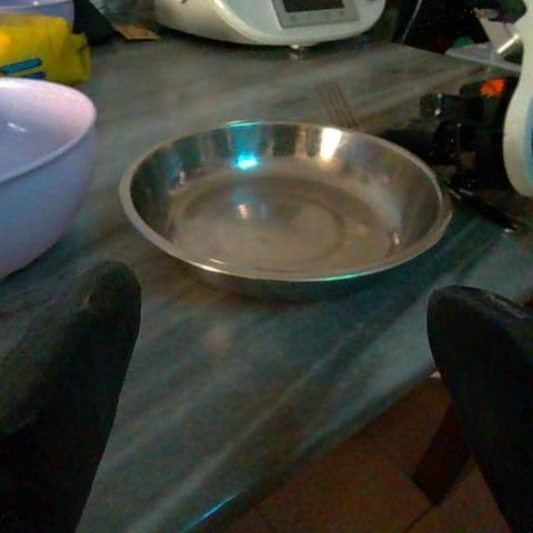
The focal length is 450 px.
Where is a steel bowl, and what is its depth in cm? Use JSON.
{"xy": [282, 205], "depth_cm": 25.2}
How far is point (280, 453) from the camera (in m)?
0.146
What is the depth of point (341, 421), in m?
0.158
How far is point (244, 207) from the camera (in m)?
0.249
